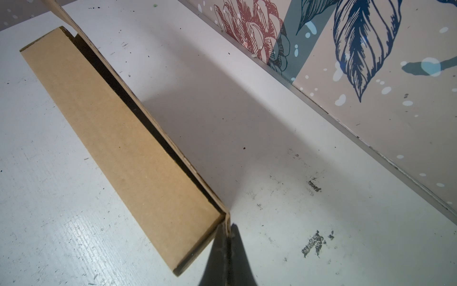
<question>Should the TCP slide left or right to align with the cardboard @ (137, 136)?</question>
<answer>Left.</answer>
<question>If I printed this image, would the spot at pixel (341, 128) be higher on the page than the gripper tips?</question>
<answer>Yes.</answer>
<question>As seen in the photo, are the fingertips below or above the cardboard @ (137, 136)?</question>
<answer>The fingertips appear below the cardboard @ (137, 136) in the photo.</answer>
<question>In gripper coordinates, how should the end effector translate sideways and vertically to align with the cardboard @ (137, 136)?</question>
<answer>Move the gripper 7.9 centimeters left and 2.6 centimeters up.</answer>
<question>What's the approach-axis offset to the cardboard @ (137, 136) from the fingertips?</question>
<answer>The cardboard @ (137, 136) is 6.9 centimeters ahead.</answer>
